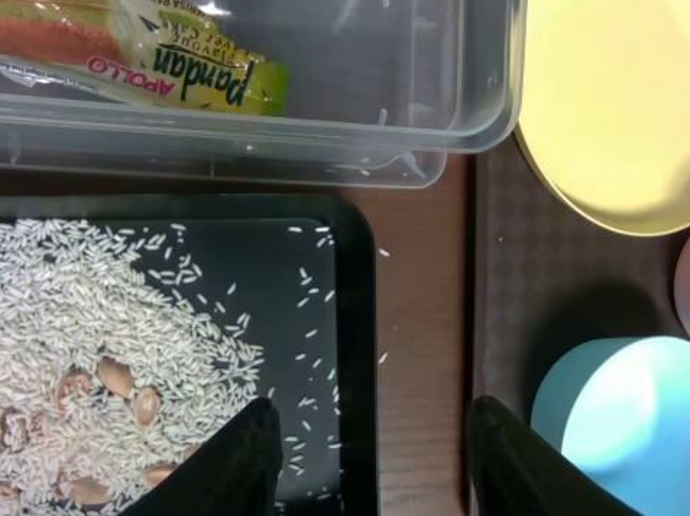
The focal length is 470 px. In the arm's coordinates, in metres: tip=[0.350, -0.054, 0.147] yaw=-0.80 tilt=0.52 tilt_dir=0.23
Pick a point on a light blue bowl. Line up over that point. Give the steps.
Light blue bowl: pixel (632, 409)
Going straight down, the gripper lands at: (280, 316)
Gap right in the picture ~ 0.223 m
Gap up in the picture ~ -0.066 m
Picture right, in the arm's axes = (cos(yaw), sin(yaw)) = (cos(-0.80), sin(-0.80)) = (0.697, -0.717)
Picture up, in the arm's axes = (-sin(yaw), cos(yaw)) = (0.717, 0.697)
Move = gap right * picture right + gap up * picture up = 0.223 * (0.697, -0.717) + (-0.066) * (0.717, 0.697) = (0.108, -0.206) m
Target = tip + move = (0.350, -0.054) + (0.108, -0.206) = (0.458, -0.260) m
Distance to move = sqrt(0.108**2 + (-0.206)**2) = 0.233 m
Already lined up (within 0.02 m)? 0.233 >= 0.02, so no
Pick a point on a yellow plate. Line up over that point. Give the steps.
Yellow plate: pixel (642, 112)
Going straight down, the gripper lands at: (280, 316)
Gap right in the picture ~ 0.225 m
Gap up in the picture ~ 0.126 m
Picture right, in the arm's axes = (cos(yaw), sin(yaw)) = (cos(-0.80), sin(-0.80)) = (0.697, -0.717)
Picture up, in the arm's axes = (-sin(yaw), cos(yaw)) = (0.717, 0.697)
Move = gap right * picture right + gap up * picture up = 0.225 * (0.697, -0.717) + 0.126 * (0.717, 0.697) = (0.247, -0.074) m
Target = tip + move = (0.350, -0.054) + (0.247, -0.074) = (0.597, -0.128) m
Distance to move = sqrt(0.247**2 + (-0.074)**2) = 0.258 m
Already lined up (within 0.02 m)? 0.258 >= 0.02, so no
